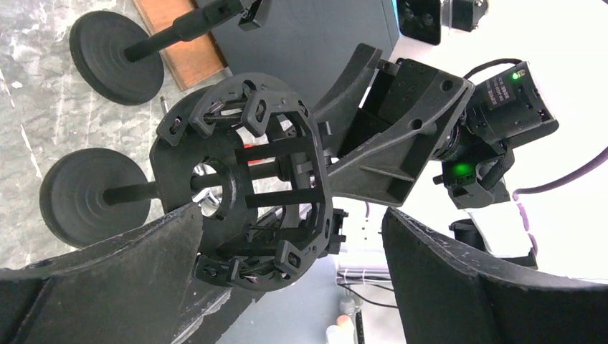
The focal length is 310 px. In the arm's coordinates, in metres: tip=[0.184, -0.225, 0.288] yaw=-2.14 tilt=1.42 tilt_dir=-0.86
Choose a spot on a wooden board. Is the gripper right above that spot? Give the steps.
Wooden board: at (193, 57)
Where the gripper would land: (13, 241)
Offset right in the picture ~ 0.133 m
Offset up in the picture ~ 0.295 m
Picture right, in the arm's axes = (cos(yaw), sin(yaw)) = (cos(-2.14), sin(-2.14)) = (-0.539, -0.842)
Picture up, in the arm's axes = (-sin(yaw), cos(yaw)) = (0.842, -0.539)
Move = offset right * picture right + offset up * picture up = 0.133 * (-0.539, -0.842) + 0.295 * (0.842, -0.539) = (0.177, -0.271) m
Target = tip + move = (0.184, -0.225) + (0.177, -0.271) = (0.361, -0.496) m
Length of the move = sqrt(0.177**2 + (-0.271)**2) = 0.324 m
Lined up (within 0.02 m)? 0.324 >= 0.02, so no
